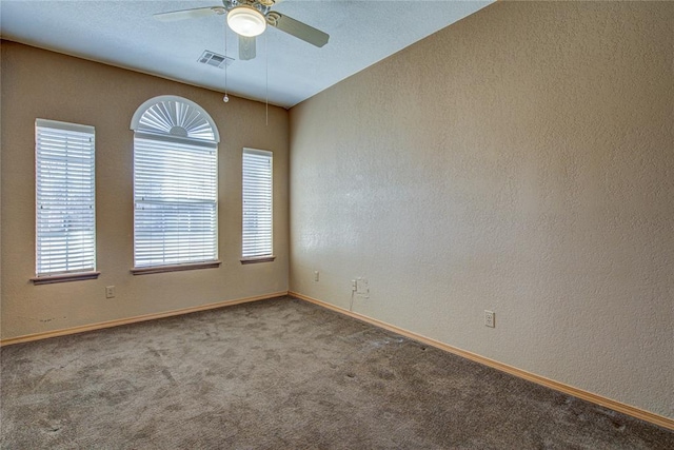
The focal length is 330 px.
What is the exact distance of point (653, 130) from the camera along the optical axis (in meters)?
1.83

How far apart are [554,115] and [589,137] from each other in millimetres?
267

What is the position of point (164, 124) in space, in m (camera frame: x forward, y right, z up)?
(3.77, -1.98, 1.15)

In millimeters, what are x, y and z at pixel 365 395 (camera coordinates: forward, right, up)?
(2117, 187, -1100)

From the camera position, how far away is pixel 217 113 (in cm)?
414

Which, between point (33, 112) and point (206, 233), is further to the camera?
point (206, 233)

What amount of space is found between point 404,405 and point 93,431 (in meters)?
1.75

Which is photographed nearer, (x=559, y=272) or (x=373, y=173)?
(x=559, y=272)

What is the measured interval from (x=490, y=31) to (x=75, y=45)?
3.64 meters

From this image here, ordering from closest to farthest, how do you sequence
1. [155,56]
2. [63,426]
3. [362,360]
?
[63,426] < [362,360] < [155,56]

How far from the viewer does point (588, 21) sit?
6.72 ft

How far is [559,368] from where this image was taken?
218 cm

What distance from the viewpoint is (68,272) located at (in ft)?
10.6

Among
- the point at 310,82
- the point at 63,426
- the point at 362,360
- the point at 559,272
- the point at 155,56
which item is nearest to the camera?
the point at 63,426

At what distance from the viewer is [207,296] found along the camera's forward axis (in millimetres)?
4109

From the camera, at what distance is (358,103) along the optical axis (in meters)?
3.69

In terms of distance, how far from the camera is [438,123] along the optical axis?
288 cm

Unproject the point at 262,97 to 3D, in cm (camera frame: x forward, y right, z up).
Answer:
(439, -99, 170)

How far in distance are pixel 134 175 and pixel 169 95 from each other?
3.32 feet

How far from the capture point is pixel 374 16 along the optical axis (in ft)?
8.59

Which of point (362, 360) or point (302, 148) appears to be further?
point (302, 148)

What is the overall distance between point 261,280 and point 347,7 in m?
3.38

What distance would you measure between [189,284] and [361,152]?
2580 millimetres
